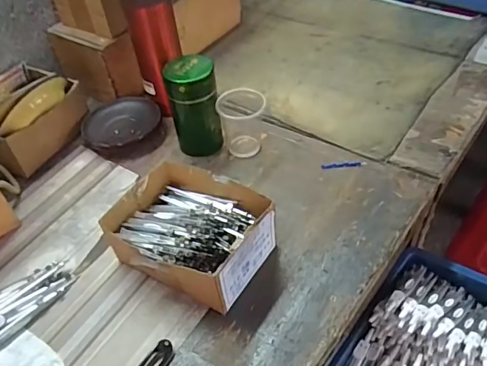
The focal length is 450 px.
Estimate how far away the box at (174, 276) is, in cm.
49.8
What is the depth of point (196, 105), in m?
0.571
